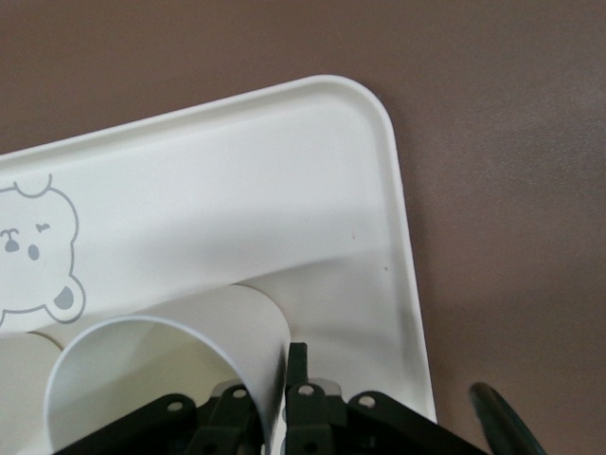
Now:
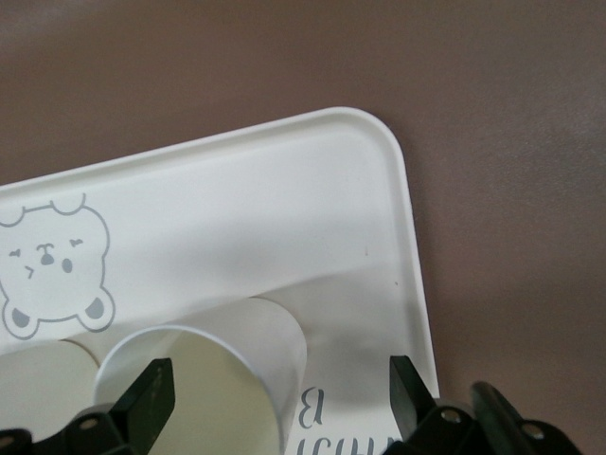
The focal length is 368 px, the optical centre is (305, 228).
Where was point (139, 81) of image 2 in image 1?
[108, 51]
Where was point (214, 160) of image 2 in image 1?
[190, 136]
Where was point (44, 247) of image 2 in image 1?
[9, 233]
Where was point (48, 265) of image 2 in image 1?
[13, 252]
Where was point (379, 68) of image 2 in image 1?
[368, 34]
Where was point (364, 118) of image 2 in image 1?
[351, 87]
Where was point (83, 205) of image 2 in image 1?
[50, 186]
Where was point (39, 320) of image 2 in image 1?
[4, 311]
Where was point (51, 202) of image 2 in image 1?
[15, 183]
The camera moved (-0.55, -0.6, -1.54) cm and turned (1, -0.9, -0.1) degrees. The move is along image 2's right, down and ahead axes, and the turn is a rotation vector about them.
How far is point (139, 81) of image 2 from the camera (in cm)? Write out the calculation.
In image 1: (108, 51)
Lens distortion: small
Corrected for the turn = (108, 51) rotated by (-1, 0.9, 0.1) degrees = (117, 60)
Parallax in x = 117 - 139 = -22 px
Pixels from centre = 117 - 305 = -188 px
Depth = (focal length × move right - pixels from centre × move ahead) / parallax = (368 × (-0.55) - (-188) × (-1.54)) / (-22) = (-202.4 - 289.52) / (-22) = -491.92 / (-22) = 22.4 cm
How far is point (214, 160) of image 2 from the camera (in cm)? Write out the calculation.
In image 1: (190, 136)
Lens distortion: small
Corrected for the turn = (190, 136) rotated by (-1, 0.9, 0.1) degrees = (197, 143)
Parallax in x = 197 - 214 = -17 px
Pixels from centre = 197 - 305 = -108 px
Depth = (focal length × move right - pixels from centre × move ahead) / parallax = (368 × (-0.55) - (-108) × (-1.54)) / (-17) = (-202.4 - 166.32) / (-17) = -368.72 / (-17) = 21.7 cm
